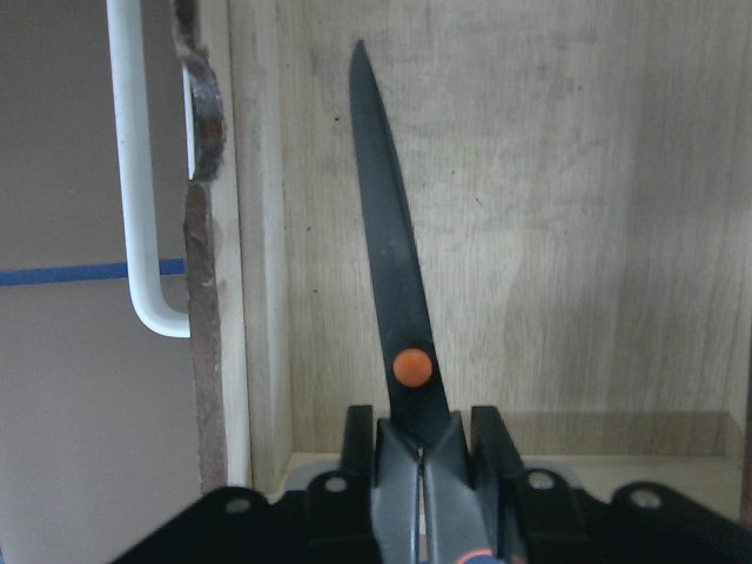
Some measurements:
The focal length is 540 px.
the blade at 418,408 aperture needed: 1.1 centimeters.
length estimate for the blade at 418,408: 10.1 centimeters.
